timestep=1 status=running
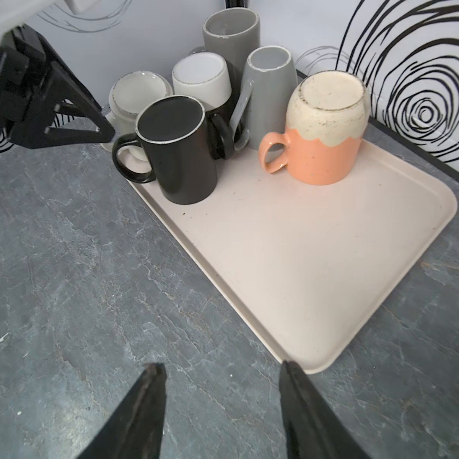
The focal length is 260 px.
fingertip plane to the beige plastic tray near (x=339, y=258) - 171 mm.
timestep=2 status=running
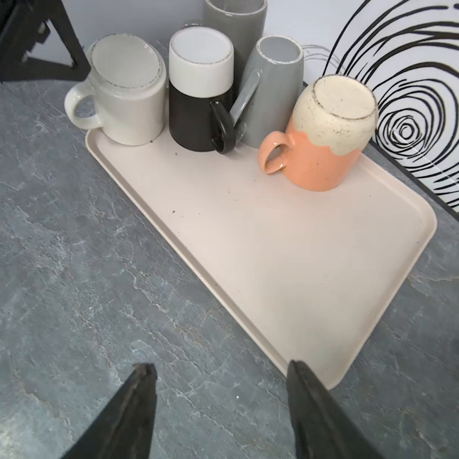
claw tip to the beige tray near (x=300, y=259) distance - 208 mm.
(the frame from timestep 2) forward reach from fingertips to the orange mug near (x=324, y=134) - 210 mm.
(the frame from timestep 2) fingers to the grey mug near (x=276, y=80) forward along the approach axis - 256 mm.
